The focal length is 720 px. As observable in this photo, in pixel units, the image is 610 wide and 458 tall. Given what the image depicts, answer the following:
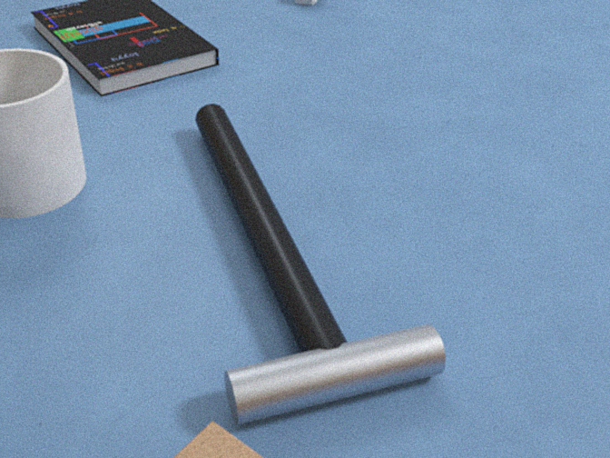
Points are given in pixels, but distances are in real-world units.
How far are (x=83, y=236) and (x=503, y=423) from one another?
10.95 inches

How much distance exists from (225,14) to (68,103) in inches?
13.26

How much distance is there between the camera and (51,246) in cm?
45.4

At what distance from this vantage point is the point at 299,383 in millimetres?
348

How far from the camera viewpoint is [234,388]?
0.341 metres

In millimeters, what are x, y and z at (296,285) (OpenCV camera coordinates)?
(-5, 31, 399)

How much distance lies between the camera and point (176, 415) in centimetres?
35.7

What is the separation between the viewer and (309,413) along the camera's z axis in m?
0.363

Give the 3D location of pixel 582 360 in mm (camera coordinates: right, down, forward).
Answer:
(151, 72, 400)

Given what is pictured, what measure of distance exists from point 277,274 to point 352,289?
0.171ft

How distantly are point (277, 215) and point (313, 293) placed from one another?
7.4 cm

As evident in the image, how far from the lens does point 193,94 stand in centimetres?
62.0

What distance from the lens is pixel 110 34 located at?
671 mm

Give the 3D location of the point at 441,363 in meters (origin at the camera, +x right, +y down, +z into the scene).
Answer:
(0.070, 0.069, 0.371)

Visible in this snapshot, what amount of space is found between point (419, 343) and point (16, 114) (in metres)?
0.274

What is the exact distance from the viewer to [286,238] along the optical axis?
0.432 meters

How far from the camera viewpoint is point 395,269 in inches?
17.79
